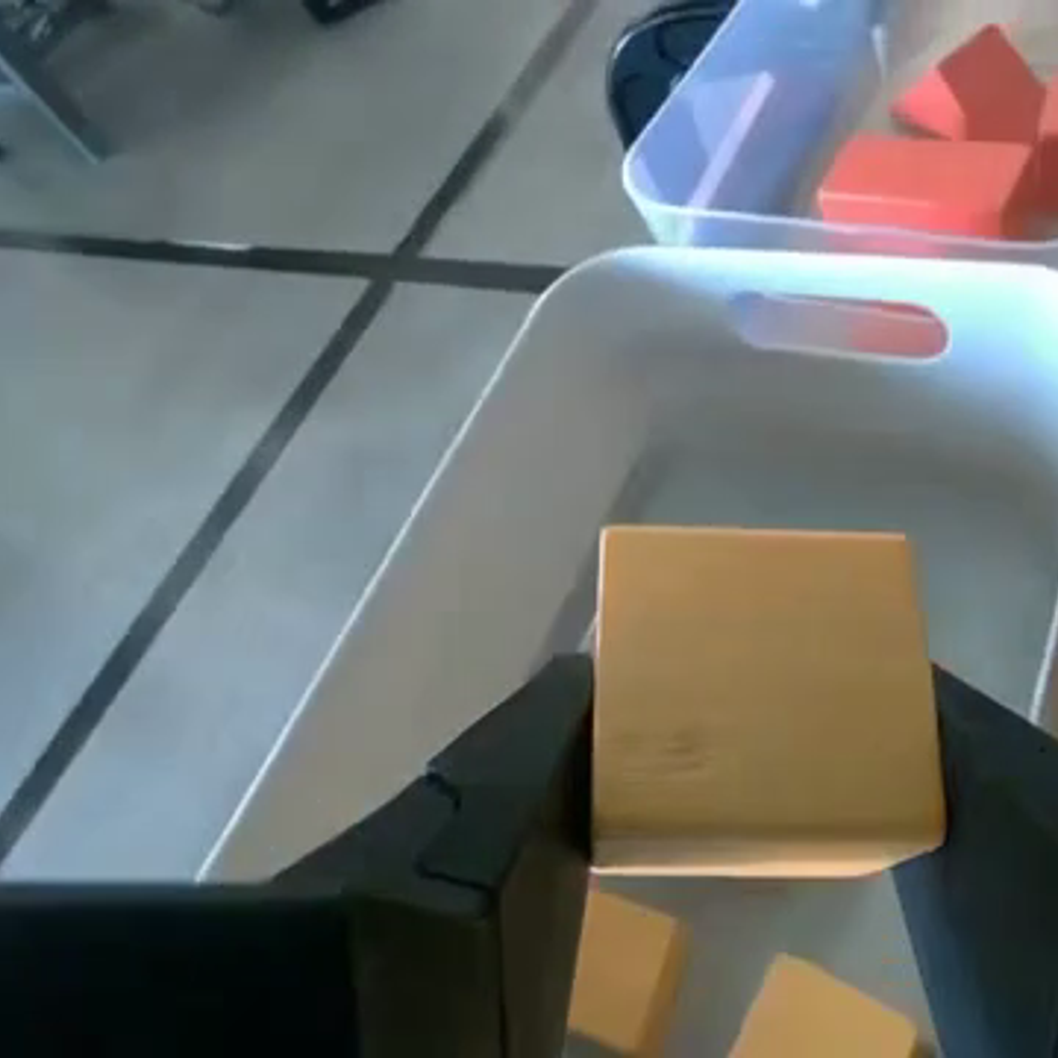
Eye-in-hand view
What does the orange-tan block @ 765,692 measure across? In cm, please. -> About 3.1 cm, judging by the image.
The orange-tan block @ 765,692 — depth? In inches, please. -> Roughly 3.5 in.
